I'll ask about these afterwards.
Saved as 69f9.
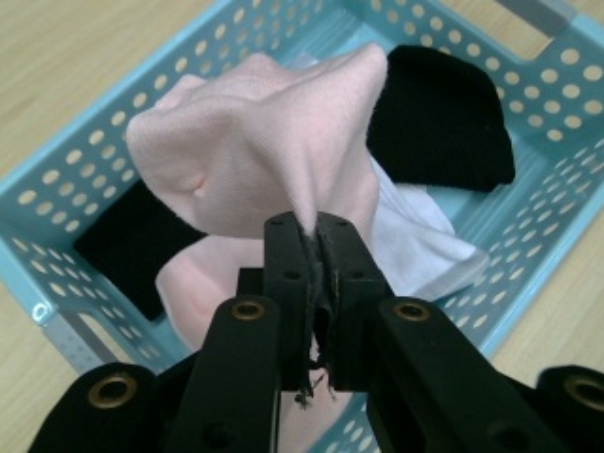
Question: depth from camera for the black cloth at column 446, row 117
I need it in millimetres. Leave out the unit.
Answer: 279

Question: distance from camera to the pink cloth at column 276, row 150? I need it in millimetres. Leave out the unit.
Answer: 106

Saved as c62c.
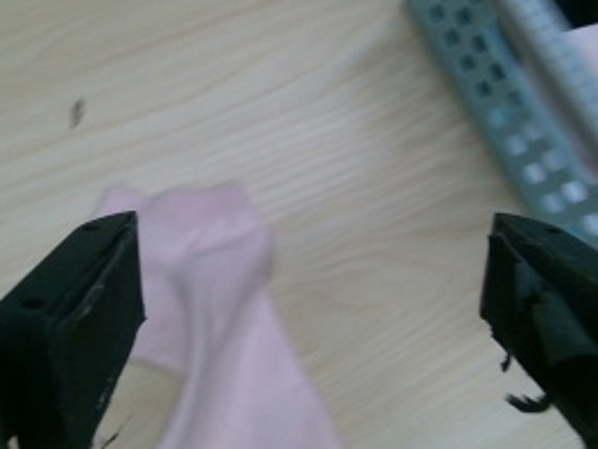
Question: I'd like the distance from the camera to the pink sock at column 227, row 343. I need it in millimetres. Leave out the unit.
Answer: 219

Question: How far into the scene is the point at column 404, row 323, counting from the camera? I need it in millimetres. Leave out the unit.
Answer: 228

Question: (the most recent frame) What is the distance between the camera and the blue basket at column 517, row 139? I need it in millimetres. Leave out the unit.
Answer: 226

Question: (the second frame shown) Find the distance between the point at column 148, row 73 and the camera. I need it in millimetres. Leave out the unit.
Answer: 250

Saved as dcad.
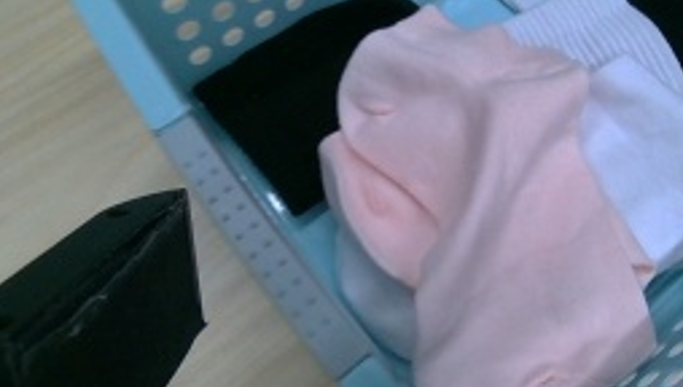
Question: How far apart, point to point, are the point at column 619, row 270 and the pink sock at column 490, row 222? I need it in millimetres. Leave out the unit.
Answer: 47

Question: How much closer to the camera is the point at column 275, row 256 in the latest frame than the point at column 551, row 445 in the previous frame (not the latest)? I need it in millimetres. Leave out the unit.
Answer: 72

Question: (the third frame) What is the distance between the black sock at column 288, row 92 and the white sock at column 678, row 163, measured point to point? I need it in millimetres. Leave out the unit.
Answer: 157

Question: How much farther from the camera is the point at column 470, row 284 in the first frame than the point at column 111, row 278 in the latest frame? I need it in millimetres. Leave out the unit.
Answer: 164

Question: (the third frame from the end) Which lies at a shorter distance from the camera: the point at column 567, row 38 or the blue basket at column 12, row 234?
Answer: blue basket at column 12, row 234

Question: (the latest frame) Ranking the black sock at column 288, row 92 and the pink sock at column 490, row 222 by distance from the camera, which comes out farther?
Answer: black sock

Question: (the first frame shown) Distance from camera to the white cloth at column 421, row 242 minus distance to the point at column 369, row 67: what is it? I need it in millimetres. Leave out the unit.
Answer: 123

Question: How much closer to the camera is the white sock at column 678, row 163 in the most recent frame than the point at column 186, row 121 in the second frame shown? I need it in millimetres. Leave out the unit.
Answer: 39

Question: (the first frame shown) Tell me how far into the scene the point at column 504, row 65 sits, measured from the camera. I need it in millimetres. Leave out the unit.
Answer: 267

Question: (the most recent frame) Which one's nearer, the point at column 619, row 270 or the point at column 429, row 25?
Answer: point at column 619, row 270

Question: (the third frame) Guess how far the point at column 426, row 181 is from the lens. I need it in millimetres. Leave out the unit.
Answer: 213

